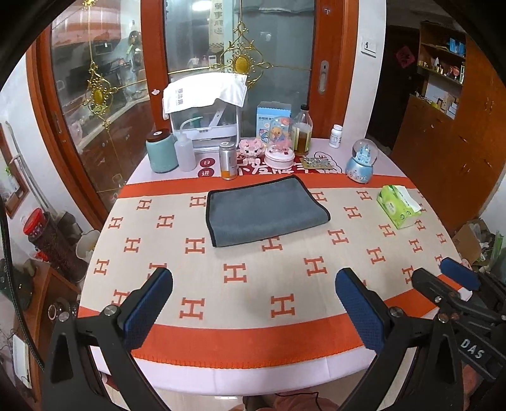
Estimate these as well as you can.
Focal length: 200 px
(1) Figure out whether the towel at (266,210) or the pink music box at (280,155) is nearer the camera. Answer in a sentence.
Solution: When the pink music box at (280,155) and the towel at (266,210) are compared by distance to the camera, the closer is the towel.
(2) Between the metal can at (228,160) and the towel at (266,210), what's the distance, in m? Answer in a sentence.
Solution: The distance from the metal can at (228,160) to the towel at (266,210) is 0.191 meters.
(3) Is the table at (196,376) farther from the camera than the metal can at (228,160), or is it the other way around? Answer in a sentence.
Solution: Of the table at (196,376) and the metal can at (228,160), the one sitting further away is the metal can.
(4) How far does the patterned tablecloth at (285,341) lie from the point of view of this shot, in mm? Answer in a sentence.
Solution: Measured from the camera, the patterned tablecloth at (285,341) is 292 millimeters away.
